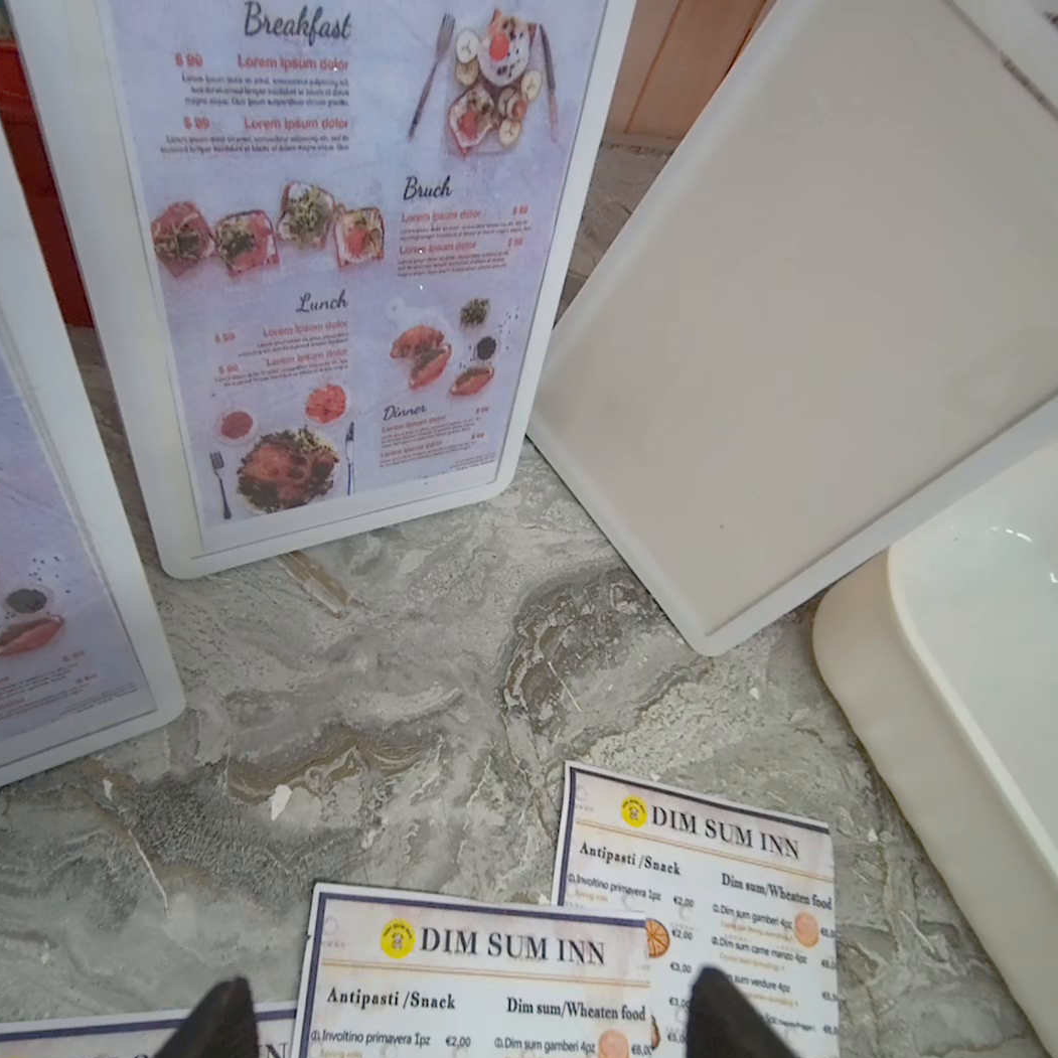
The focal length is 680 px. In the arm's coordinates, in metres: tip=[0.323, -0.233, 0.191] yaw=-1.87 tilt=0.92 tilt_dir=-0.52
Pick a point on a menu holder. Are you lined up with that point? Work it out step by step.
Menu holder: at (328, 169)
Going straight down, the gripper lands at: (337, 965)
Error right in the image ≈ -0.032 m
Error up in the image ≈ 0.196 m
Image right, in the arm's axes = (cos(yaw), sin(yaw)) = (cos(-1.87), sin(-1.87)) = (-0.295, -0.956)
Image up, in the arm's axes = (-sin(yaw), cos(yaw)) = (0.956, -0.295)
Move = error right · image right + error up · image up = -0.032 · (-0.295, -0.956) + 0.196 · (0.956, -0.295) = (0.197, -0.027) m
Target = tip + move = (0.323, -0.233) + (0.197, -0.027) = (0.520, -0.260) m
Distance to move = √(0.197² + (-0.027)²) = 0.199 m
Lined up (within 0.02 m)? 0.199 ≥ 0.02, so no
